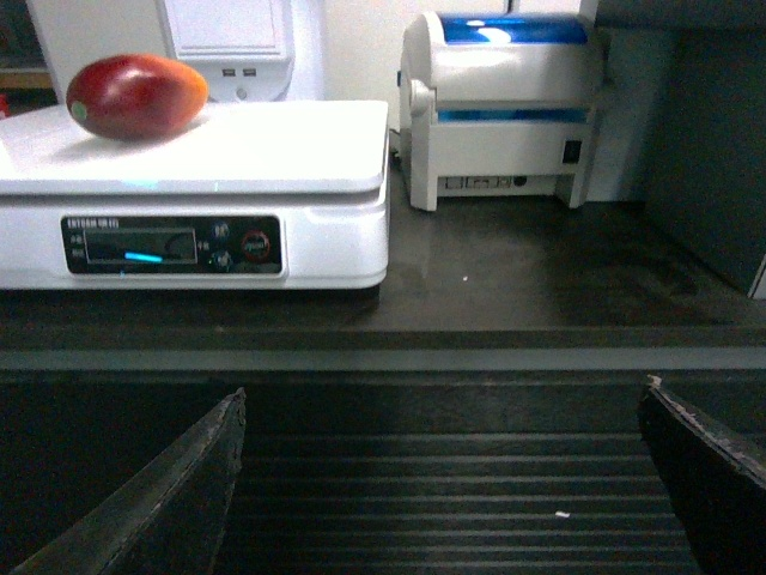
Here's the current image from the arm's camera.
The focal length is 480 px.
the white-and-blue printer seen at (498,90) side relative to gripper (left/right) ... right
axial distance tip to the white-and-blue printer seen at (498,90) (mm) ... 380
